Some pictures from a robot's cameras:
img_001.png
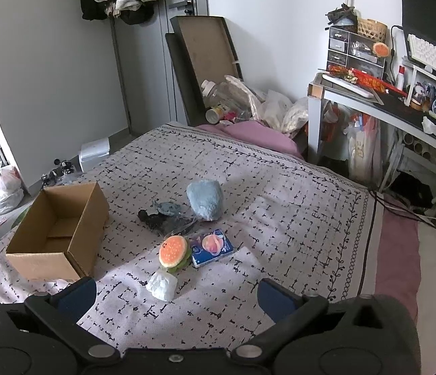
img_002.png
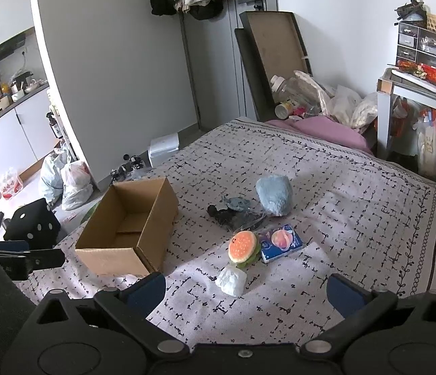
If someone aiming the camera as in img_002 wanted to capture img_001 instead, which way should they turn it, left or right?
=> Right.
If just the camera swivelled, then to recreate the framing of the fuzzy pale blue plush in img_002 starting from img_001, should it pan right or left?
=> Left.
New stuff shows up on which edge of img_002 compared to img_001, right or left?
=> Left.
